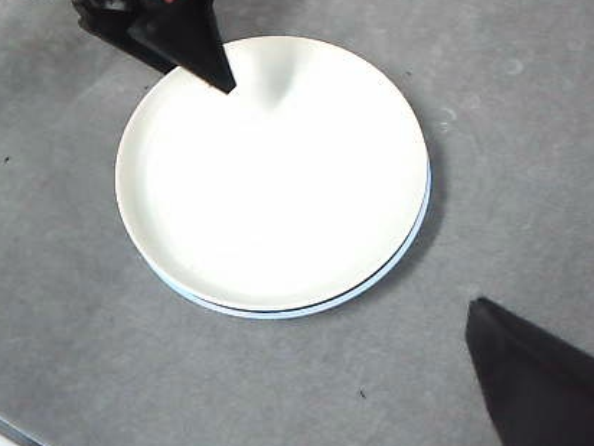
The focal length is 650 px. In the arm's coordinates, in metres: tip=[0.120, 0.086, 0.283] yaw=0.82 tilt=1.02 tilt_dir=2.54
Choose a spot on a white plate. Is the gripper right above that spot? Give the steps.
White plate: pixel (271, 198)
Where the gripper would land: below the image
Error right in the image: about -0.028 m
Error up in the image: about 0.193 m
Image right, in the arm's axes = (cos(yaw), sin(yaw)) = (cos(0.82), sin(0.82)) = (0.682, 0.731)
Image up, in the arm's axes = (-sin(yaw), cos(yaw)) = (-0.731, 0.682)
Move = error right * image right + error up * image up = -0.028 * (0.682, 0.731) + 0.193 * (-0.731, 0.682) = (-0.160, 0.111) m
New position = tip + move = (0.120, 0.086) + (-0.160, 0.111) = (-0.040, 0.197) m
Length of the move = sqrt((-0.160)^2 + 0.111^2) = 0.195 m
Lined up (within 0.02 m)? 0.195 >= 0.02, so no
